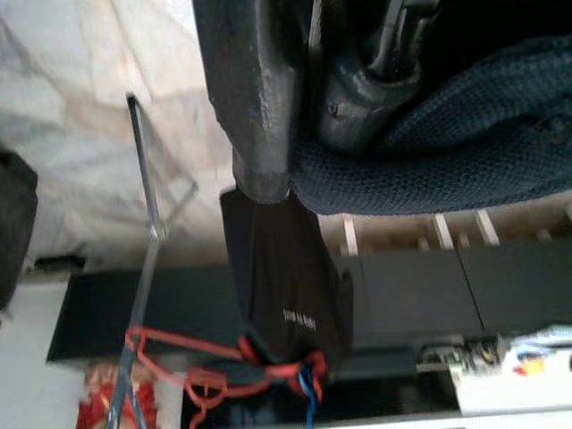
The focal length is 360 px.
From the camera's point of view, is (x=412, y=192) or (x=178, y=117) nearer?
(x=412, y=192)

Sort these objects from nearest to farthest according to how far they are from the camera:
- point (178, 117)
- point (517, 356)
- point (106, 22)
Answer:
point (106, 22)
point (178, 117)
point (517, 356)

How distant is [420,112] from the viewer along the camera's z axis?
0.206 ft

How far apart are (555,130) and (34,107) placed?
1.210 meters

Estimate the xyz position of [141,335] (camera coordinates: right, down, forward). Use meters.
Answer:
(-0.313, 0.252, 0.786)

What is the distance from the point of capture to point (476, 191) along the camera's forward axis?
0.066 m

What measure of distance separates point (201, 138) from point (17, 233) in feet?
2.004

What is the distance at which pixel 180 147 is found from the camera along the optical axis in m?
1.105

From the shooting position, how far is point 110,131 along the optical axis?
3.440ft

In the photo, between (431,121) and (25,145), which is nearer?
(431,121)

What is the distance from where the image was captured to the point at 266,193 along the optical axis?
86 mm

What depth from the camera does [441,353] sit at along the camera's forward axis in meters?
1.256

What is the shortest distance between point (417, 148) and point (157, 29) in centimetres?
94.4

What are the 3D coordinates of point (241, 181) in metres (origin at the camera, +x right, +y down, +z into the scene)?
(-0.011, -0.010, 0.090)

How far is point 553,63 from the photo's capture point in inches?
2.18

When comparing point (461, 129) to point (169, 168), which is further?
point (169, 168)

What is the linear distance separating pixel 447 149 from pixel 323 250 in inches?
31.61

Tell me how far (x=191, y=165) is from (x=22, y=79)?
1.607ft

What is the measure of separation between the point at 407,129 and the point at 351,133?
0.036 feet

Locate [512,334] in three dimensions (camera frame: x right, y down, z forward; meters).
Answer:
(0.757, 0.372, 1.159)

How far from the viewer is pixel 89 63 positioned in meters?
0.895

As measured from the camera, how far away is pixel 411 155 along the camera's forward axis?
0.067 metres

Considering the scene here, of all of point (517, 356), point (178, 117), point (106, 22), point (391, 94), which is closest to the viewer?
point (391, 94)
